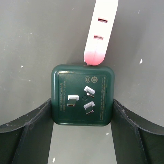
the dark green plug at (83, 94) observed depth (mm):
119
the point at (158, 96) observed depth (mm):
171
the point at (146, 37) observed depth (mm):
162
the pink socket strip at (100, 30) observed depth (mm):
103
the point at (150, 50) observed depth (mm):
164
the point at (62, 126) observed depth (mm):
189
